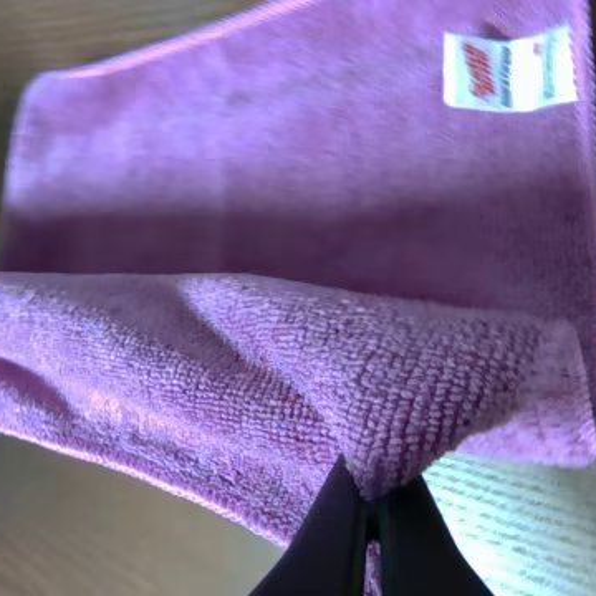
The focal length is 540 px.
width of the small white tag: 2.1cm
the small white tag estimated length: 3.8cm
